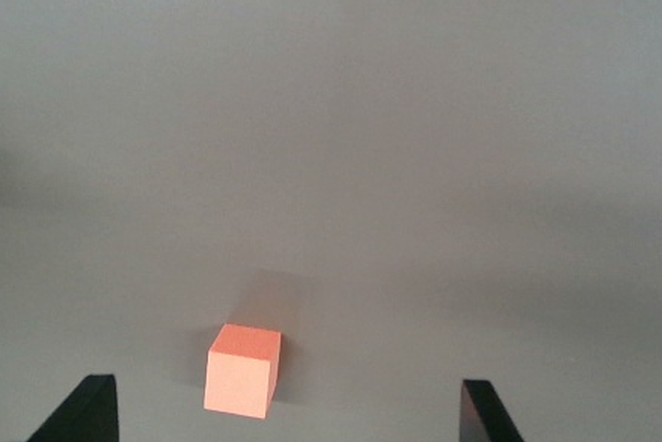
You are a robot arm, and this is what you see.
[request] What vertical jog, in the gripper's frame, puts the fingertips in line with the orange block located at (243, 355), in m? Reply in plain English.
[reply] The gripper's vertical error to the orange block located at (243, 355), expressed in its own frame, is 0.153 m down.
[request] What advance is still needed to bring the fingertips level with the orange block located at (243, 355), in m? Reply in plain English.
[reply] In the pointing direction, the distance still to close between the jaws and the orange block located at (243, 355) is 0.374 m.
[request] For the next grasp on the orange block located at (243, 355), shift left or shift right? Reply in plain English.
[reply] The orange block located at (243, 355) lies to the gripper's left.
